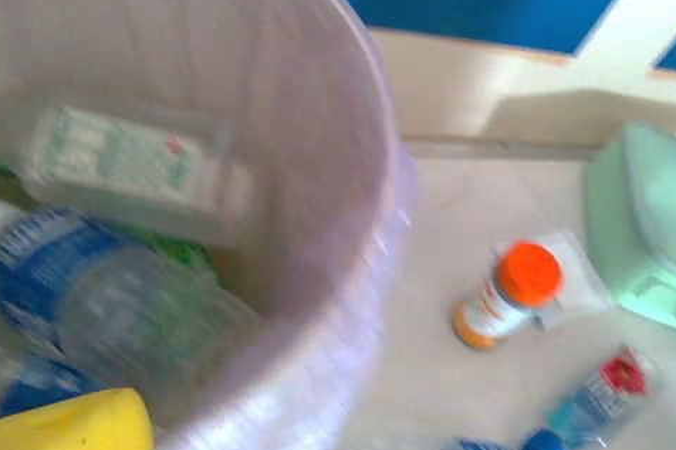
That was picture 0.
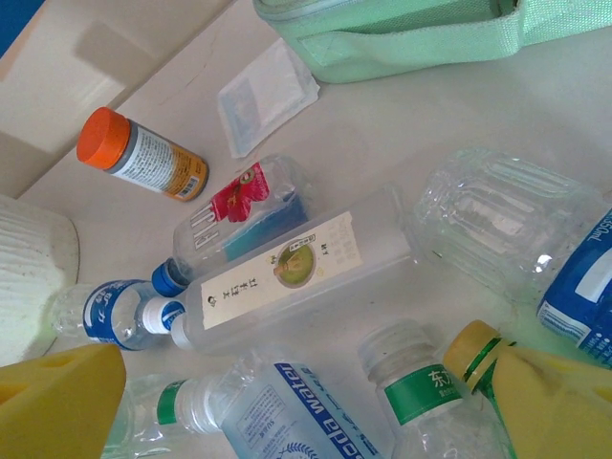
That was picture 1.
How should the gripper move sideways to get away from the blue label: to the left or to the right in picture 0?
Right.

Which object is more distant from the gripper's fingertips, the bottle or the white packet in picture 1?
The white packet.

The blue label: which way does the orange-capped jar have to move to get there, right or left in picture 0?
Left.

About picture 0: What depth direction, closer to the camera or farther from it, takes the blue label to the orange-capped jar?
Farther.

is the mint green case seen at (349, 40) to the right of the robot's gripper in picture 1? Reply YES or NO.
YES.

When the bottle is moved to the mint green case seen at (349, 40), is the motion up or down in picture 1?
Up.

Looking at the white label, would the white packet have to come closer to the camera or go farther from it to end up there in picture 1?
Closer.

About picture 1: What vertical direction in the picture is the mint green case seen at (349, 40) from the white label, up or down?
Up.

